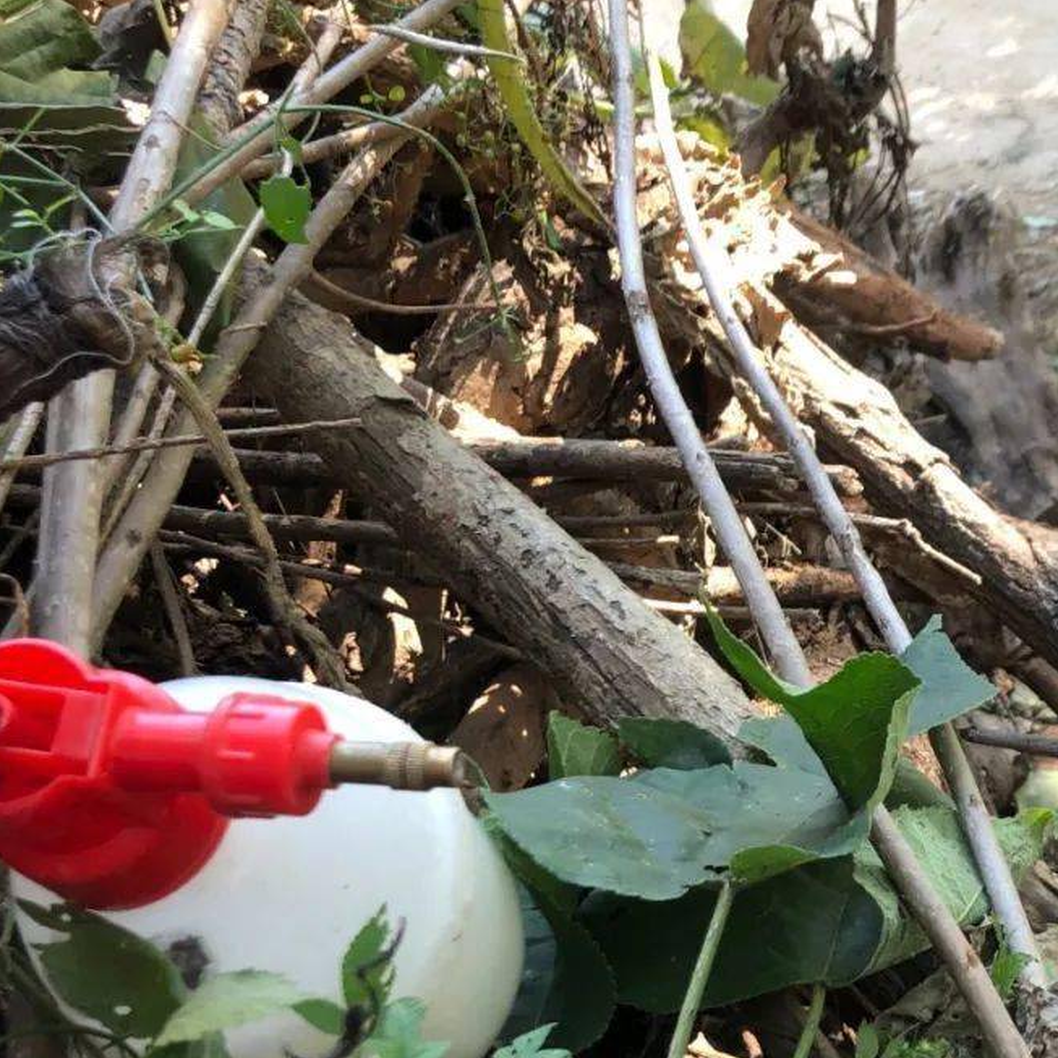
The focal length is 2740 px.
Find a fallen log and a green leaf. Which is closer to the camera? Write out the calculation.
Fallen log: pixel (485, 532), depth ~ 101.7 cm
Green leaf: pixel (678, 825), depth ~ 85.6 cm
Comparison: 85.6 < 101.7
Closer: green leaf
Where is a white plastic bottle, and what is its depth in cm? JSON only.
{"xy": [332, 896], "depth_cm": 74.2}
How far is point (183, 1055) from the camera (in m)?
0.69
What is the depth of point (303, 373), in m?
1.04
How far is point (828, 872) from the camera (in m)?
0.88
